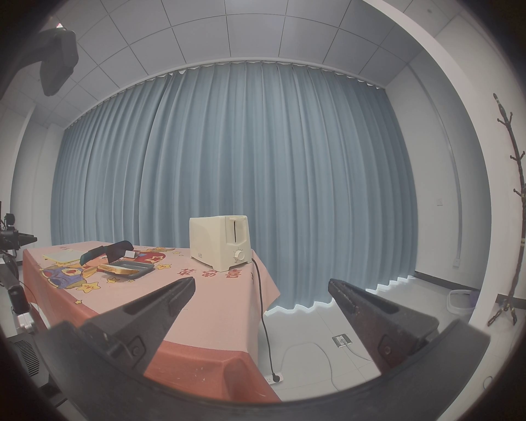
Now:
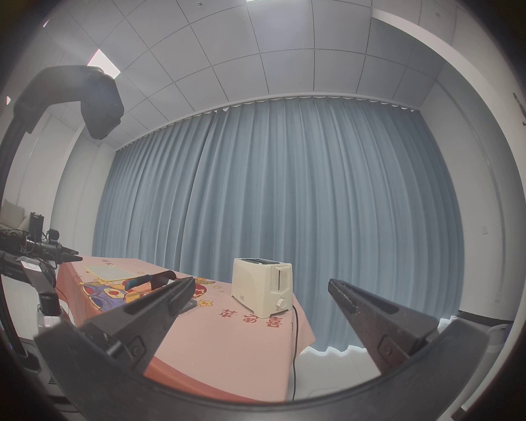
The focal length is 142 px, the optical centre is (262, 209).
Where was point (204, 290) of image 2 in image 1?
[163, 256]
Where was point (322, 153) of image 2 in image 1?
[282, 118]
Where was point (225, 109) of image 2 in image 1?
[182, 72]
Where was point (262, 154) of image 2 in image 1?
[219, 117]
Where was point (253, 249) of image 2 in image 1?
[213, 214]
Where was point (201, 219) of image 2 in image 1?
[156, 190]
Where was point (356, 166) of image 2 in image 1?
[315, 133]
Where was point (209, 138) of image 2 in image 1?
[163, 102]
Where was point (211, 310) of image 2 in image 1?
[169, 271]
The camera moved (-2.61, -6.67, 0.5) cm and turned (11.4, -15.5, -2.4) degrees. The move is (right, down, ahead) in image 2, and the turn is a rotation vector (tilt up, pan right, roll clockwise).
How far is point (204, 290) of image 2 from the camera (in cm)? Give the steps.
In image 1: (163, 256)
Lens distortion: too large to triangulate
Depth ~ 53.8 cm
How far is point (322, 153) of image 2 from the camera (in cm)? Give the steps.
In image 1: (282, 118)
Lens distortion: too large to triangulate
Depth ~ 130.7 cm
